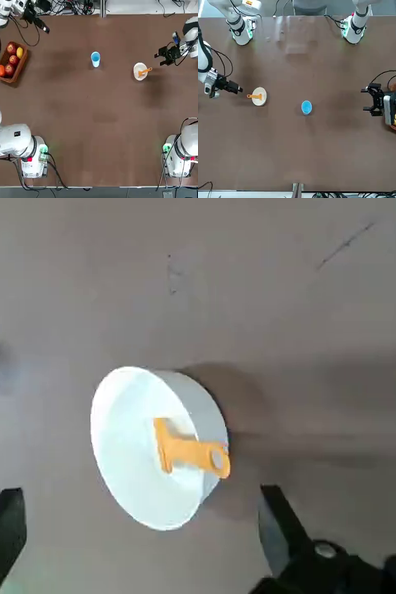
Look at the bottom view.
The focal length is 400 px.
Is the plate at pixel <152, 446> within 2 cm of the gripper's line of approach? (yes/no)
No

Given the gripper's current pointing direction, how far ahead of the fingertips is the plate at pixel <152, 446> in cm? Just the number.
17.5

